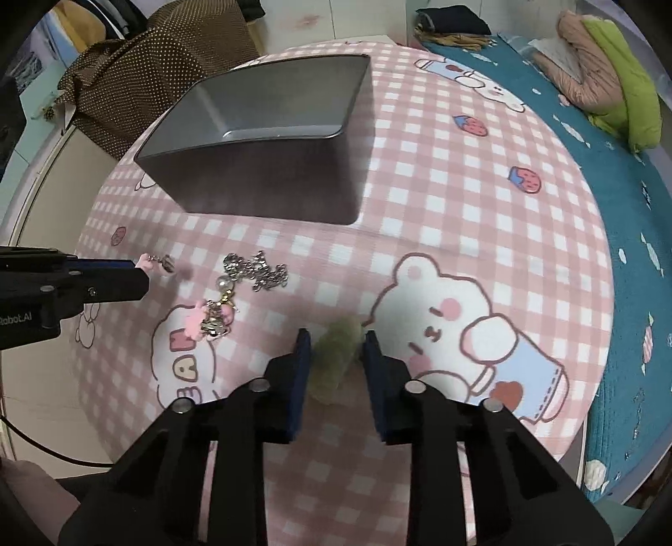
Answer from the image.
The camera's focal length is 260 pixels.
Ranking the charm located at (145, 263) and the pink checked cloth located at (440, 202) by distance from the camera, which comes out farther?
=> pink checked cloth
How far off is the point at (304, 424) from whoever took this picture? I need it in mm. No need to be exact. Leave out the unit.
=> 117
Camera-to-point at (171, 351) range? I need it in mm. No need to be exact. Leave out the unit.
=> 141
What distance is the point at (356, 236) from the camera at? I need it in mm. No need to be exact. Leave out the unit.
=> 150
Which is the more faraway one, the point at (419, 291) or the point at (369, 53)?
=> point at (369, 53)
